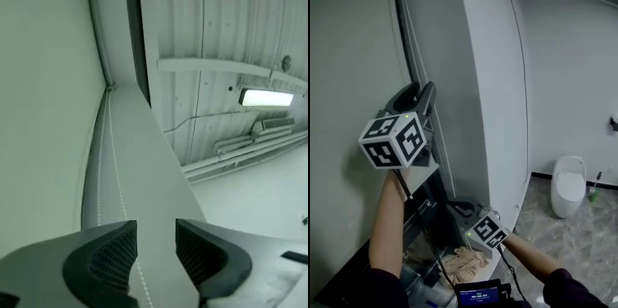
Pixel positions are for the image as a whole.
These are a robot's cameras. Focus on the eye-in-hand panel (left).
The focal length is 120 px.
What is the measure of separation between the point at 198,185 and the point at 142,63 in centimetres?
184.1

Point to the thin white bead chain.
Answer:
[121, 197]

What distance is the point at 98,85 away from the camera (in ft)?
1.856

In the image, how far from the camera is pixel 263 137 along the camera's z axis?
6.062 feet

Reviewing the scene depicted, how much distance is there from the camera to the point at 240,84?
135.2 centimetres

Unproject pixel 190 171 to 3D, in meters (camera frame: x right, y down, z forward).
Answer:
(0.497, 0.237, 1.649)

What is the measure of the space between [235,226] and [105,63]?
96.29 inches

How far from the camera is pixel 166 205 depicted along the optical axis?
0.739 feet

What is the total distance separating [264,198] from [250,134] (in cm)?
125.2

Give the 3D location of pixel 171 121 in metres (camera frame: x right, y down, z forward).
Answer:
(0.220, -0.426, 1.562)

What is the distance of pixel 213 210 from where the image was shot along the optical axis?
169.8cm

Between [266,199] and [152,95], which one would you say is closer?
[152,95]

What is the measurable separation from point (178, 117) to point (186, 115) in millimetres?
104

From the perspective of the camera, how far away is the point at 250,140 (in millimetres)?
1929

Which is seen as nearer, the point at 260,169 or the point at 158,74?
the point at 158,74

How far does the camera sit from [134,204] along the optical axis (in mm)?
233

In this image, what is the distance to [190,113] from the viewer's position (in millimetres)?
1543

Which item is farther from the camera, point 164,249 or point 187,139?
point 187,139
